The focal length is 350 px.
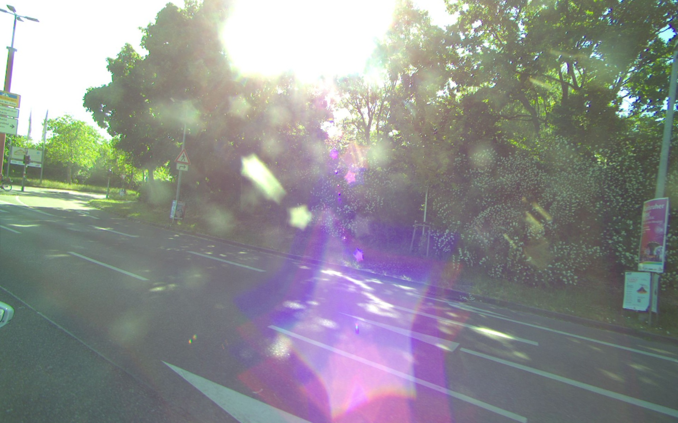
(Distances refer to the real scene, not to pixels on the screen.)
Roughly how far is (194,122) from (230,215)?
4826 mm

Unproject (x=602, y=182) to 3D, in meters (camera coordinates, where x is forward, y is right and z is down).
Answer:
(11.67, 8.77, -1.23)

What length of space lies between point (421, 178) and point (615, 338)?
23.9 feet

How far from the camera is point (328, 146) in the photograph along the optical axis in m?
20.8

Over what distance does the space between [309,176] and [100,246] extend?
34.6 feet

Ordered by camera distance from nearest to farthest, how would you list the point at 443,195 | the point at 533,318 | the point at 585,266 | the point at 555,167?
1. the point at 533,318
2. the point at 585,266
3. the point at 555,167
4. the point at 443,195

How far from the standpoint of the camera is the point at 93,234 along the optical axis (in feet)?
36.2

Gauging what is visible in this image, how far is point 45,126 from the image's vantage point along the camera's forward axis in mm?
46632

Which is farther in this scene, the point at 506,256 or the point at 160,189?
the point at 160,189

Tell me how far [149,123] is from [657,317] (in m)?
26.0

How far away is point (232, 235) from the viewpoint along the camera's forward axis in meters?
15.4

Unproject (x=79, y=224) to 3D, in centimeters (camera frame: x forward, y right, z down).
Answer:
(1338, -1003, 14)

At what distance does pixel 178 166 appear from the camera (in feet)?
56.6

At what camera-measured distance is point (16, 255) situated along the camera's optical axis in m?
6.74

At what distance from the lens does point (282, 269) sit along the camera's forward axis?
9729 mm

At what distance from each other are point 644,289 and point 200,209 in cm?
2018

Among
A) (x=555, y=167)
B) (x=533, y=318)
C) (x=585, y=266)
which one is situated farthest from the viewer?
(x=555, y=167)

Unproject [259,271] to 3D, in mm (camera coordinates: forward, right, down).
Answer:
(8723, -2029, 1214)

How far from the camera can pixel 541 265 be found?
34.4 feet

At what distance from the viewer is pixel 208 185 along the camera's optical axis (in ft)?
87.0

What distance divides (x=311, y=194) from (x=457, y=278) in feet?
29.5

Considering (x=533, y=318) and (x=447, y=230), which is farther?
(x=447, y=230)

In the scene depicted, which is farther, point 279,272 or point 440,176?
point 440,176
